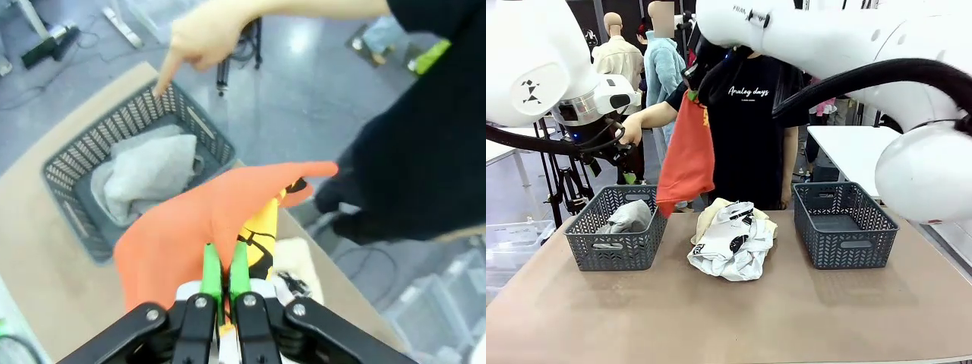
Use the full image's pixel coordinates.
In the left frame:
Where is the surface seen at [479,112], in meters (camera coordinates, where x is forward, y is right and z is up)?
(0.336, 0.343, 0.103)

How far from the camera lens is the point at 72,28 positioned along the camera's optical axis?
1.696m

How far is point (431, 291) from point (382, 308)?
0.300 metres

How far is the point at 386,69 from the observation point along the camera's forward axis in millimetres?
1887

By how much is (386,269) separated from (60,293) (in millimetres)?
1508

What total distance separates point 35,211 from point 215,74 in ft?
4.517

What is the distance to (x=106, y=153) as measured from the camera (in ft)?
1.933

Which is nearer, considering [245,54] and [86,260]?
[86,260]

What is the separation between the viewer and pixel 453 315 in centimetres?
127.2

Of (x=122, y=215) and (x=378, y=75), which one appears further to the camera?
(x=378, y=75)

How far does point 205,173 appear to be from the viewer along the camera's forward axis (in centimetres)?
61.0

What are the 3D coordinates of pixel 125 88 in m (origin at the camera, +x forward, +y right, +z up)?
(0.656, -0.277, 0.222)

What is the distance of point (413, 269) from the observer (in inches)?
57.92

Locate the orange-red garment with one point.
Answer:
(181,230)

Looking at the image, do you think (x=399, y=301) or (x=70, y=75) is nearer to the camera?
(x=399, y=301)

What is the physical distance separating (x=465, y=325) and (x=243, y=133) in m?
1.729

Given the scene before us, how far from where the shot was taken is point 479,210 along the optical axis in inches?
17.06

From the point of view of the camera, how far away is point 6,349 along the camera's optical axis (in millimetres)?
560
